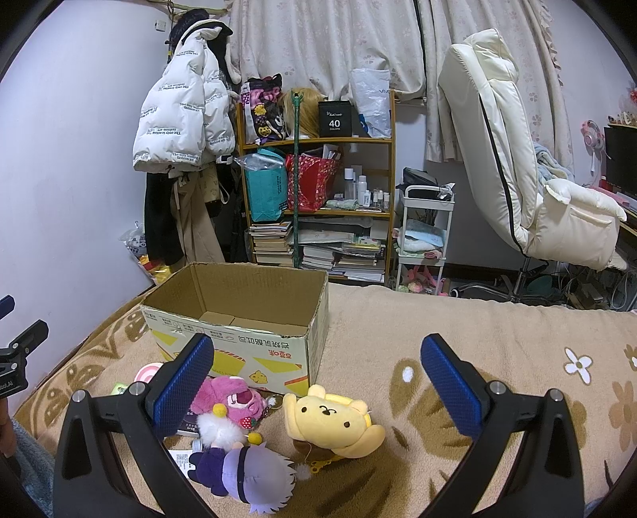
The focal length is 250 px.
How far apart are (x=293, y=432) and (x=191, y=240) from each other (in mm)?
1135

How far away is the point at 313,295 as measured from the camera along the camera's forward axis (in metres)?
0.374

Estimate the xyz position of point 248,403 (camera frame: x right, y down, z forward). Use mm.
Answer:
(-77, 155, 236)

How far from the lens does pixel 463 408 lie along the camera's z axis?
0.201ft

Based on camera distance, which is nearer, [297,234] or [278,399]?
[278,399]

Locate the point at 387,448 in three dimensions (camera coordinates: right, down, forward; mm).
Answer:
(80, 209, 215)

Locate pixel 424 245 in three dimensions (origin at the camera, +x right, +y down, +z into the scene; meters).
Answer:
(0.421, -0.074, 0.903)

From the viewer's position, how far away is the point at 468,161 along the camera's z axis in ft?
2.674

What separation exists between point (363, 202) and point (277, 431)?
101.8cm

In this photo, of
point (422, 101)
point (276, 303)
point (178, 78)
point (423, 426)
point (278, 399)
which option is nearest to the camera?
point (423, 426)

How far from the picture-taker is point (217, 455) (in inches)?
7.17

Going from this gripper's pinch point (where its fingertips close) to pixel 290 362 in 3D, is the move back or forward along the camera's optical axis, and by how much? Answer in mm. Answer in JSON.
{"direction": "forward", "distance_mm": 121}

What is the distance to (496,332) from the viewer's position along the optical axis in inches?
13.92

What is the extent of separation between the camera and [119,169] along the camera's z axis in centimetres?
88.7

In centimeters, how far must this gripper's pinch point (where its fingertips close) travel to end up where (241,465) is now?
17.3

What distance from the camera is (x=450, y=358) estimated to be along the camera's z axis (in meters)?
0.081

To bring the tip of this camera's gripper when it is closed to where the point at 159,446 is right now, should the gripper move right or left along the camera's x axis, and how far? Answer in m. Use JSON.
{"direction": "left", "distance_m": 0.042}

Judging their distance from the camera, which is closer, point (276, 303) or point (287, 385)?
point (287, 385)

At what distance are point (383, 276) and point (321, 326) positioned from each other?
897 millimetres

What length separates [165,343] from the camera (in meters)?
0.295

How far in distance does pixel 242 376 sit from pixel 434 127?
4.001 feet

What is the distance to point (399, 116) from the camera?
41.37 inches

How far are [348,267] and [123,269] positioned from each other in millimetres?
1202

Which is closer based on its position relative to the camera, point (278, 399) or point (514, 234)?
point (278, 399)

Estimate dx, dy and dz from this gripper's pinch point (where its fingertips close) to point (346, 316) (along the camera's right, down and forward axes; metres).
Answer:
(0.053, 0.058, 0.308)

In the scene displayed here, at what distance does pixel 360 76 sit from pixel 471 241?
1.058 metres

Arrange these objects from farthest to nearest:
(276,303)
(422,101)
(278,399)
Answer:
(422,101) → (276,303) → (278,399)
